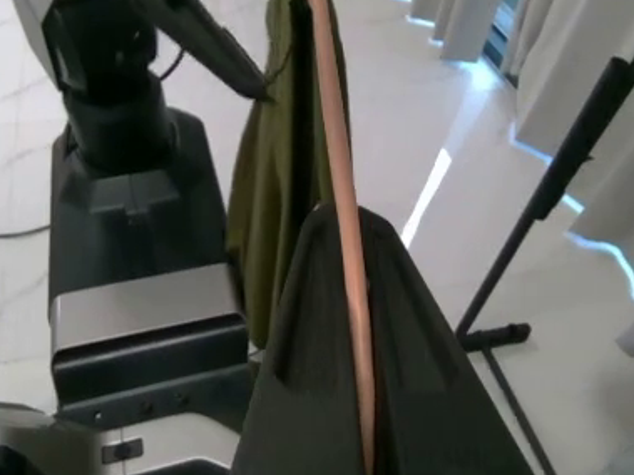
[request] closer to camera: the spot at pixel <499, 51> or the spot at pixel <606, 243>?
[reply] the spot at pixel <606, 243>
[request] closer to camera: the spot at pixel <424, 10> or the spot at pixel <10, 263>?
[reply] the spot at pixel <10, 263>
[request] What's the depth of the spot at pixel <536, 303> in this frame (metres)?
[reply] 1.40m
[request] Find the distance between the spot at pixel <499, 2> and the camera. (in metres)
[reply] 1.91m
